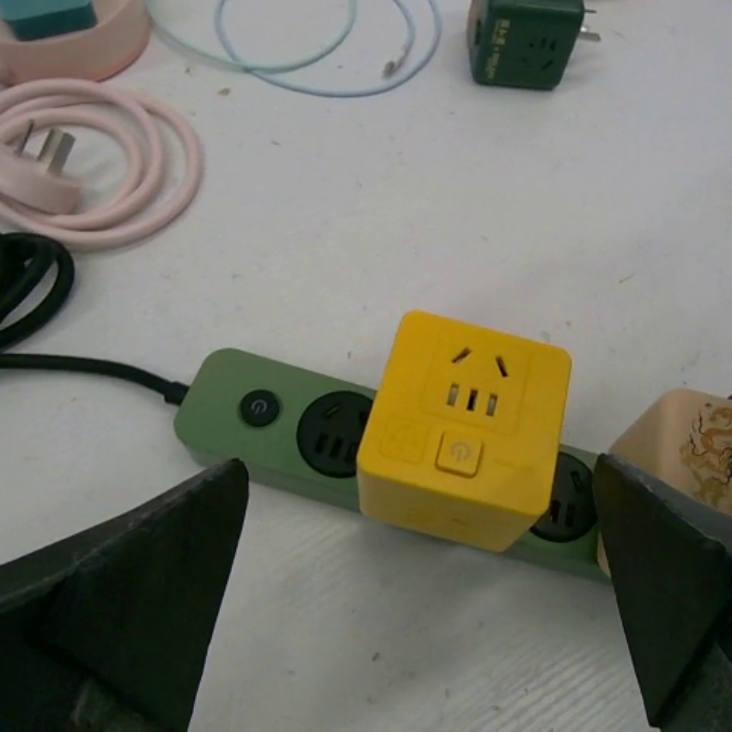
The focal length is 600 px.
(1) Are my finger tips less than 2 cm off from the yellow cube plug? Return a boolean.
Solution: False
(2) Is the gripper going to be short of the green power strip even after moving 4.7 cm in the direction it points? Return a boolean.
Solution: True
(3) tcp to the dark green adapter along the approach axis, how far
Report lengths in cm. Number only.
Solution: 29.6
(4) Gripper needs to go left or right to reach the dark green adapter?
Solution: right
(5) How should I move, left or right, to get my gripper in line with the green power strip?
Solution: left
